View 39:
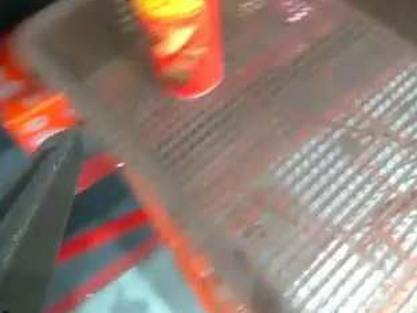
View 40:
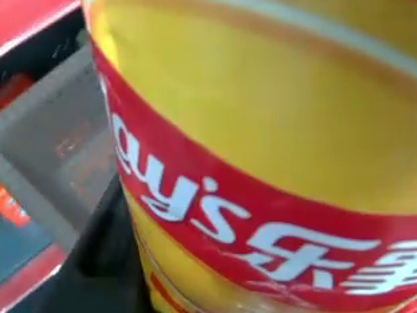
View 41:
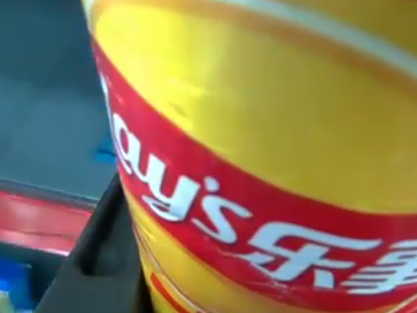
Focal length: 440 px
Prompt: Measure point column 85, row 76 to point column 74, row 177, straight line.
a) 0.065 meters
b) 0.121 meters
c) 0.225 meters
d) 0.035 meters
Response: b

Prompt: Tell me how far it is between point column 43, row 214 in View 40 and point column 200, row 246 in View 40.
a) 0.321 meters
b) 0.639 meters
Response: a

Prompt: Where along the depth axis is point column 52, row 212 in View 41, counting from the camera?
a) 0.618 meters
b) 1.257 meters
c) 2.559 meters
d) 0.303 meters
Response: d

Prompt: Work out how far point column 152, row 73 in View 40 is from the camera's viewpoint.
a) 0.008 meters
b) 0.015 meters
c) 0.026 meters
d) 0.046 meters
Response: d

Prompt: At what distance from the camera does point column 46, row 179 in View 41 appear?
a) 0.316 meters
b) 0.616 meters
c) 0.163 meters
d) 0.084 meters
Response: a

